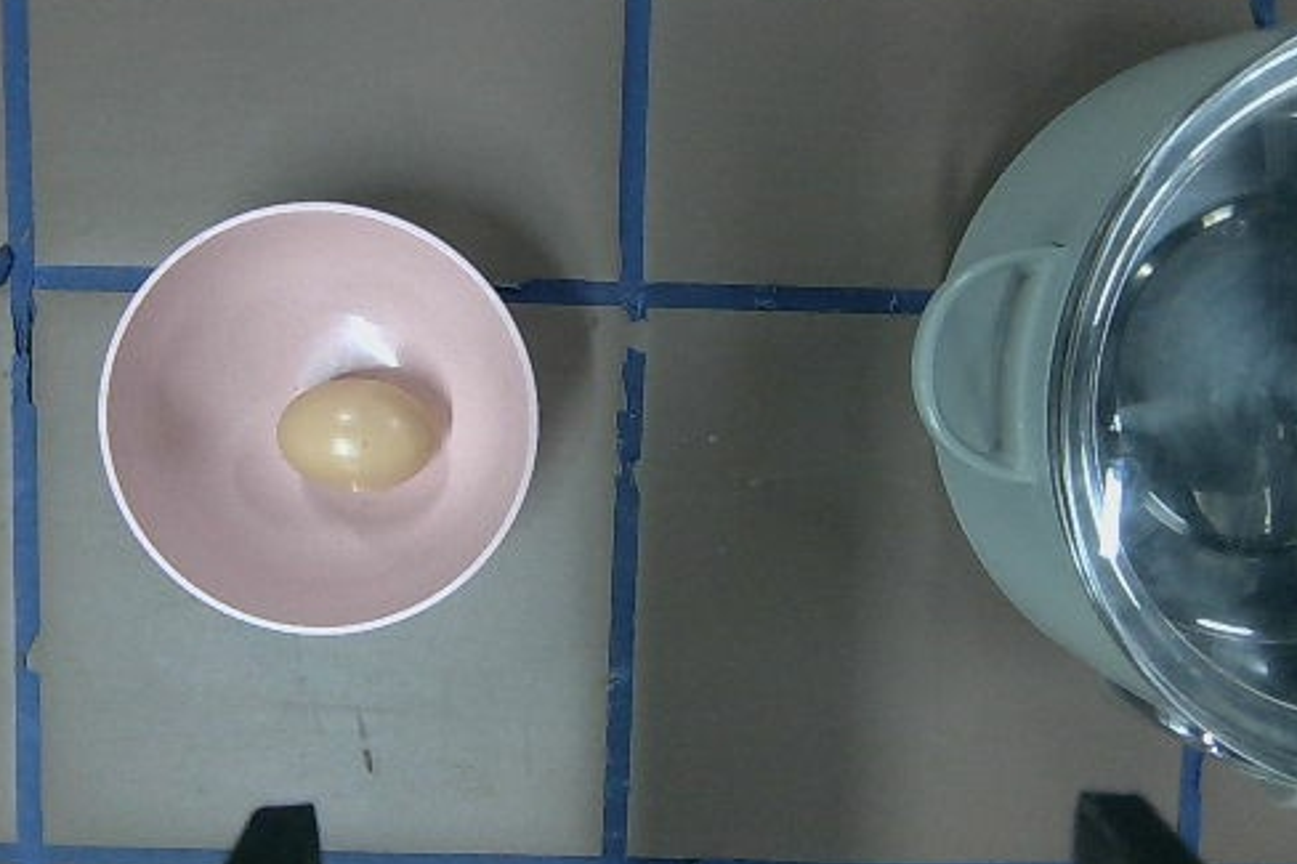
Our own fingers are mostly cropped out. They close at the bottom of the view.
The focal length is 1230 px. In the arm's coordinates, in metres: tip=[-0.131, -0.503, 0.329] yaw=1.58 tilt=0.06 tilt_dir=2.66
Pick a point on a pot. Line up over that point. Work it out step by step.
Pot: at (1178, 333)
Spot straight below the gripper: (605, 485)
Gap right in the image ~ 0.208 m
Gap up in the image ~ 0.056 m
Image right, in the arm's axes = (cos(yaw), sin(yaw)) = (cos(1.58), sin(1.58)) = (-0.009, 1.000)
Image up, in the arm's axes = (-sin(yaw), cos(yaw)) = (-1.000, -0.009)
Move = gap right * image right + gap up * image up = 0.208 * (-0.009, 1.000) + 0.056 * (-1.000, -0.009) = (-0.058, 0.207) m
New position = tip + move = (-0.131, -0.503) + (-0.058, 0.207) = (-0.189, -0.296) m
Distance to move = sqrt((-0.058)**2 + 0.207**2) = 0.215 m
Lined up to begin with (within 0.02 m)? 0.215 >= 0.02, so no
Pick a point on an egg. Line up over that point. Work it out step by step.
Egg: at (357, 432)
Spot straight below the gripper: (605, 485)
Gap right in the image ~ -0.092 m
Gap up in the image ~ 0.028 m
Image right, in the arm's axes = (cos(yaw), sin(yaw)) = (cos(1.58), sin(1.58)) = (-0.009, 1.000)
Image up, in the arm's axes = (-sin(yaw), cos(yaw)) = (-1.000, -0.009)
Move = gap right * image right + gap up * image up = -0.092 * (-0.009, 1.000) + 0.028 * (-1.000, -0.009) = (-0.027, -0.092) m
New position = tip + move = (-0.131, -0.503) + (-0.027, -0.092) = (-0.158, -0.595) m
Distance to move = sqrt((-0.027)**2 + (-0.092)**2) = 0.096 m
Lined up to begin with (within 0.02 m)? 0.096 >= 0.02, so no
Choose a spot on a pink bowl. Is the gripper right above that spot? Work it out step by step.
Pink bowl: at (285, 299)
Spot straight below the gripper: (605, 485)
Gap right in the image ~ -0.121 m
Gap up in the image ~ 0.077 m
Image right, in the arm's axes = (cos(yaw), sin(yaw)) = (cos(1.58), sin(1.58)) = (-0.009, 1.000)
Image up, in the arm's axes = (-sin(yaw), cos(yaw)) = (-1.000, -0.009)
Move = gap right * image right + gap up * image up = -0.121 * (-0.009, 1.000) + 0.077 * (-1.000, -0.009) = (-0.076, -0.122) m
New position = tip + move = (-0.131, -0.503) + (-0.076, -0.122) = (-0.207, -0.625) m
Distance to move = sqrt((-0.076)**2 + (-0.122)**2) = 0.144 m
Lined up (within 0.02 m)? 0.144 >= 0.02, so no
